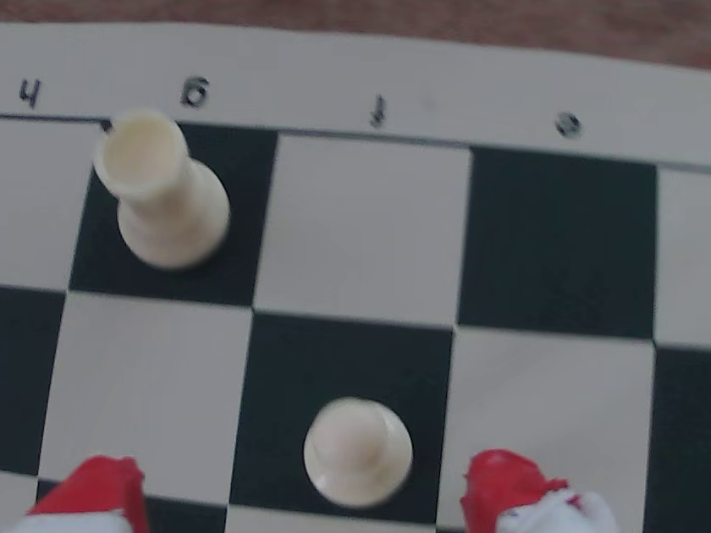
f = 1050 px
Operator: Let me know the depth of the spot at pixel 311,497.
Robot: about 18.4cm
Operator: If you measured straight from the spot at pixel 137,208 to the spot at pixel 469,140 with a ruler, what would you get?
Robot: about 6.7cm
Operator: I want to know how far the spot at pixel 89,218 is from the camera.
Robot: about 20.3cm
